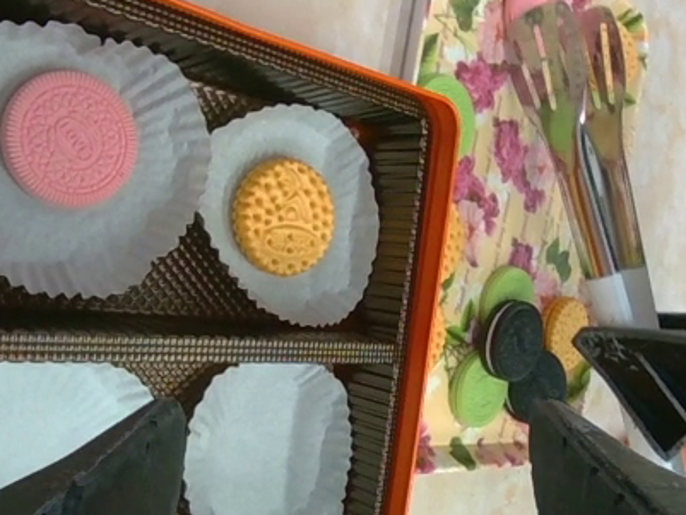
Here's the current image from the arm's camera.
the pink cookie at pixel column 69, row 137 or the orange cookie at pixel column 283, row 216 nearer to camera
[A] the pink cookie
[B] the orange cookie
A
